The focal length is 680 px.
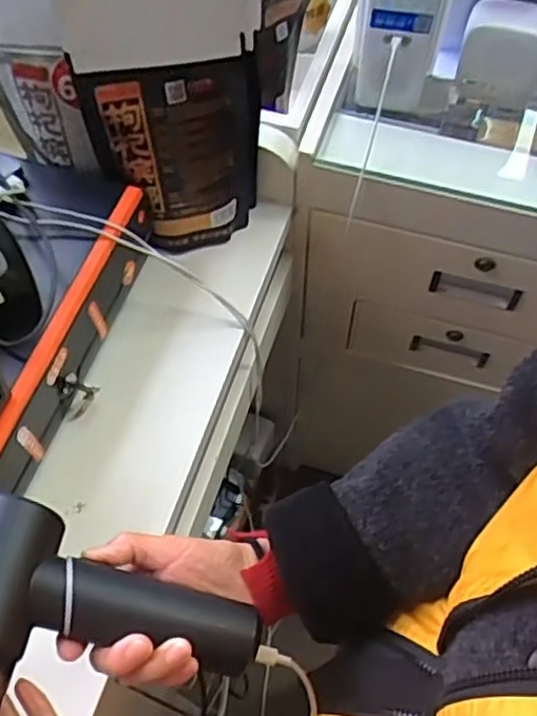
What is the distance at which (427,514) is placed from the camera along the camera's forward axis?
16.73 inches

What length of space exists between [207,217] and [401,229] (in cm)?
21.4

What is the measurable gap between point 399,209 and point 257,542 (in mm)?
435

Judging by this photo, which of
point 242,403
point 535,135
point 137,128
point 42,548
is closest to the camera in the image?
point 42,548

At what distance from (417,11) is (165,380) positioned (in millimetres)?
437

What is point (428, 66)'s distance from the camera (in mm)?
748

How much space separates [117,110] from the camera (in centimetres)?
64.9

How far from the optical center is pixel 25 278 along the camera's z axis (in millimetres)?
607

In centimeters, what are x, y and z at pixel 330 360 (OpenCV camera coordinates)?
(10.0, 0.6, 110.2)

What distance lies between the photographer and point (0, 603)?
1.172 feet

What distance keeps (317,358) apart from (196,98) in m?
0.523

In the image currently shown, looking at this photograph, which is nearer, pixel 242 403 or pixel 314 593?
pixel 314 593

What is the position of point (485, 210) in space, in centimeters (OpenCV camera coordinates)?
(22.0, -14.7, 71.3)

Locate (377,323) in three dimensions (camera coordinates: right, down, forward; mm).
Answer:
(147, -44, 935)

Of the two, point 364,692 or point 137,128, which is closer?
point 364,692

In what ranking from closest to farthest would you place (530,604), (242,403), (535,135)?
(530,604) → (242,403) → (535,135)

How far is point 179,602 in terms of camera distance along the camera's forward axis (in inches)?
15.75

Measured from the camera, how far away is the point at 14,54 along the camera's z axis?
640 millimetres

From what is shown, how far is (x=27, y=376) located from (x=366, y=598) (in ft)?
1.132

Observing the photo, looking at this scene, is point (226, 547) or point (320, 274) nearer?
point (226, 547)

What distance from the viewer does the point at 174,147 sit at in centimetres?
68.3

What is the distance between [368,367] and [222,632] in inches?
29.86

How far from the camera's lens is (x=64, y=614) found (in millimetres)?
381
